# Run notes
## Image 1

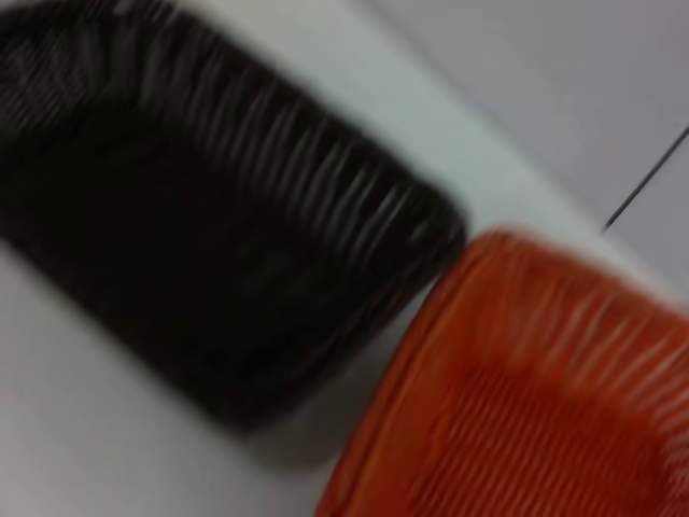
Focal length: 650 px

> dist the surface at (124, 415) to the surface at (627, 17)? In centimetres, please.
Approx. 40.9 cm
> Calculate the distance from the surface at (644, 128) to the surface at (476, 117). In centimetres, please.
Approx. 12.9 cm
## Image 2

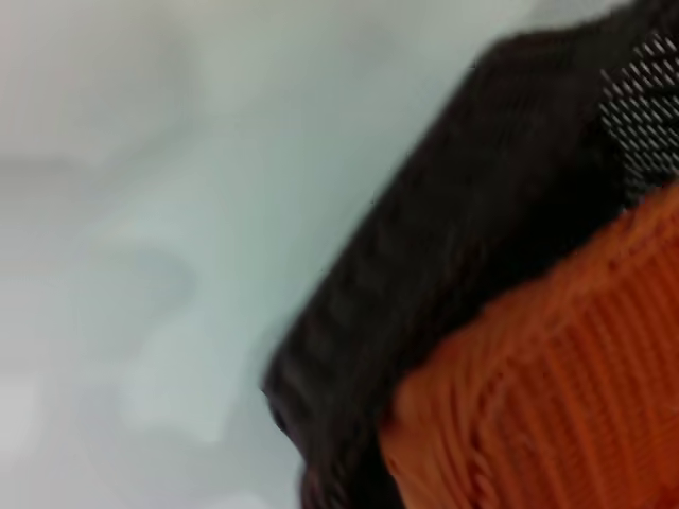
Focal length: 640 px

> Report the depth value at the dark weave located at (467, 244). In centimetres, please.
Approx. 22.8 cm
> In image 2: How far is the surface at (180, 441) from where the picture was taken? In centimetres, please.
Approx. 29.2 cm
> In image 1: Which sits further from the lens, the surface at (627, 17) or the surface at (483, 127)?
The surface at (483, 127)
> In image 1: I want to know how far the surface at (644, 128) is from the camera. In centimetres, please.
Approx. 48.6 cm
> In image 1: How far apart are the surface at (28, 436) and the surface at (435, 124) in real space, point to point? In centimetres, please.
Approx. 36.4 cm
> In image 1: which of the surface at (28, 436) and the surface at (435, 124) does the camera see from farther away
The surface at (435, 124)
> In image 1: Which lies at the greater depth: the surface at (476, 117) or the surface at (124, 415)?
The surface at (476, 117)
